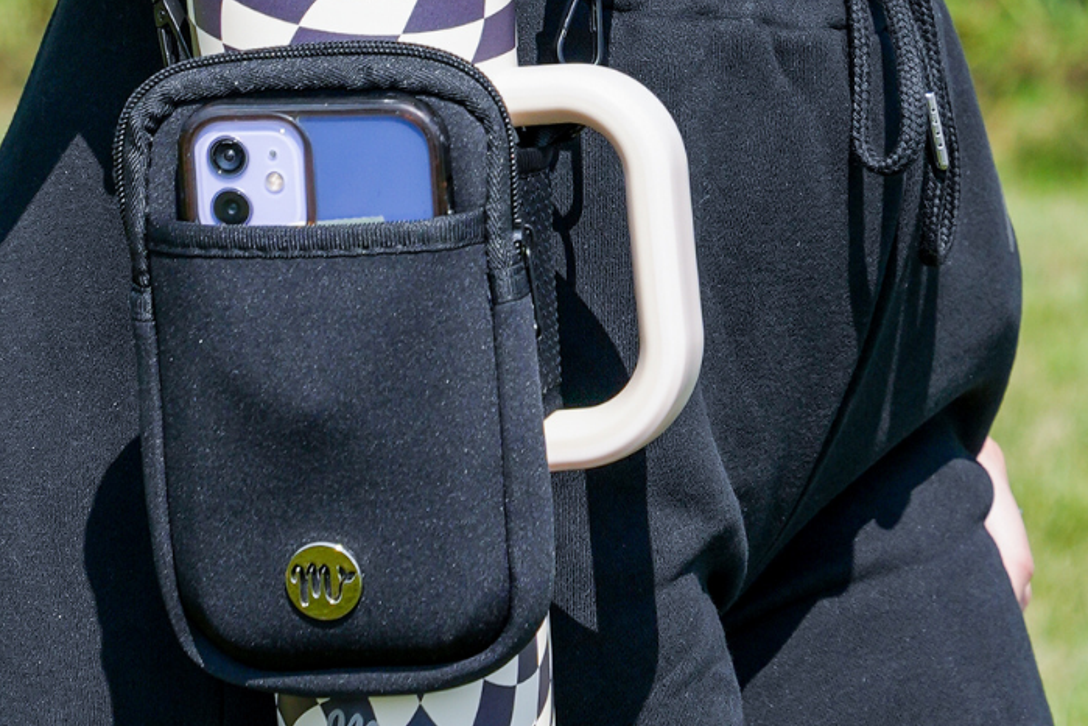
Prompt: Is the black neoprene pouch near x=338, y=399 less than 40 centimeters out from the lens? True or false?
Response: false

Prompt: Quick one: depth of the smartphone near x=315, y=161?
Response: 98.6 centimeters

Prompt: Which has the larger distance to the camera, the spot at pixel x=371, y=50 or the spot at pixel x=817, y=636?
Response: the spot at pixel x=817, y=636

Prompt: How far is the checkered tumbler near x=365, y=10 from where the picture was taken?
Response: 99.8 centimeters

